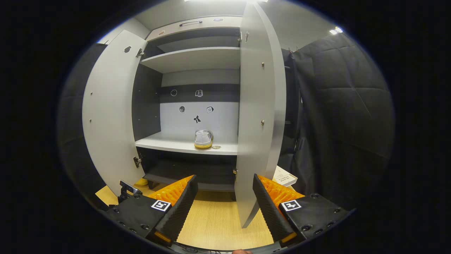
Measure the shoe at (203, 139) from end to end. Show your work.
True span ≈ 6.6 cm
Opposite edges: (195, 139), (212, 139)
Span in pixels = 212 − 195 = 17 px
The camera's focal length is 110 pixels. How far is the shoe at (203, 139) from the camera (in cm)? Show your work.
Depth = focal length × true span / span in pixels = 110 × 6.6 / 17 = 42.7 cm
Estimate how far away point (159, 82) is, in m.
0.56
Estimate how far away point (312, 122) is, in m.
0.71
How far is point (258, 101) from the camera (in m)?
0.17
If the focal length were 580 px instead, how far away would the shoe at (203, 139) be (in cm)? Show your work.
Depth = focal length × true span / span in pixels = 580 × 6.6 / 17 = 225.2 cm
